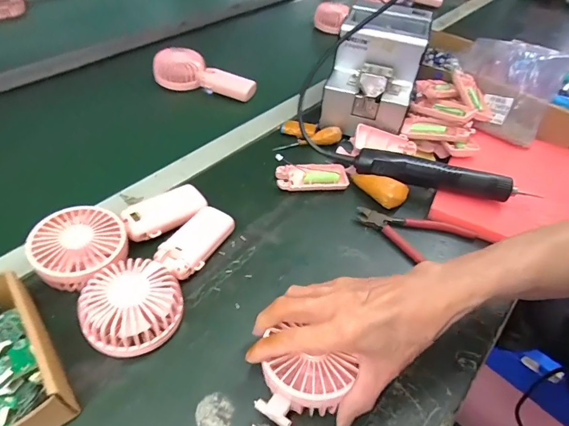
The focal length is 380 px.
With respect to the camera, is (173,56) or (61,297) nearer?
(61,297)

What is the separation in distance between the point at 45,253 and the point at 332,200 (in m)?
0.33

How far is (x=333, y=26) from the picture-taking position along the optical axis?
842mm

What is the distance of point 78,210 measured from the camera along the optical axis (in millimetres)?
411

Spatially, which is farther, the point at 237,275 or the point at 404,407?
the point at 237,275

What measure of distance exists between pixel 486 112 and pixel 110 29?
962 mm

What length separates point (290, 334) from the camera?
0.29 m

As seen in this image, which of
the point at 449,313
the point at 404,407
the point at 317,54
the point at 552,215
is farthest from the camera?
the point at 317,54

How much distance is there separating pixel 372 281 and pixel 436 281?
5.0 centimetres

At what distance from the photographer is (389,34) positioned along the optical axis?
52.7cm

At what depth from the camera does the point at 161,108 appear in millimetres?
760

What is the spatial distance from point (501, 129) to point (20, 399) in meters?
0.66

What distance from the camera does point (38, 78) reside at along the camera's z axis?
0.65 meters

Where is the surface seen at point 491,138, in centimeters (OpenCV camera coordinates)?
(31.0, -11.2, 57.3)

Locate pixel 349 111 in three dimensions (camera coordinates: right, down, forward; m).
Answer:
(0.097, -0.151, 0.567)

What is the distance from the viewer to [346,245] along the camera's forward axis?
17.92 inches

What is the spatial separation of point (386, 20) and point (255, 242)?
0.40 m

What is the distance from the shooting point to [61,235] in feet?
1.25

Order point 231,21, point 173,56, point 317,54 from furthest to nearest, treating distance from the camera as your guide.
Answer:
point 231,21
point 317,54
point 173,56

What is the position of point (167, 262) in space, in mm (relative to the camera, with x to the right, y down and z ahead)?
(-122, 52, 399)

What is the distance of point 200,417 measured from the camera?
324mm

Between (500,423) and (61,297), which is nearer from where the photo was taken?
(61,297)

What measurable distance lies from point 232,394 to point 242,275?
120 mm
